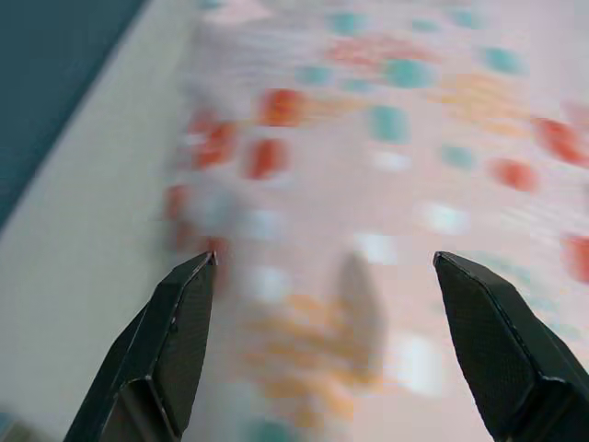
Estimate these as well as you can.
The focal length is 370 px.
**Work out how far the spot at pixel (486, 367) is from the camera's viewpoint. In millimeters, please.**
82 millimeters

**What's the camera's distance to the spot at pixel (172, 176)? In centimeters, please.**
25.7 centimeters

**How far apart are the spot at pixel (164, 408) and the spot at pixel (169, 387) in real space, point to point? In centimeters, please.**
0.4 centimeters

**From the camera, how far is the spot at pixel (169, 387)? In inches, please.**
2.8 inches

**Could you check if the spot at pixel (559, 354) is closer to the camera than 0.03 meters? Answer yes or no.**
No

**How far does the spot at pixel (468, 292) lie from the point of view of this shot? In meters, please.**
0.091 meters

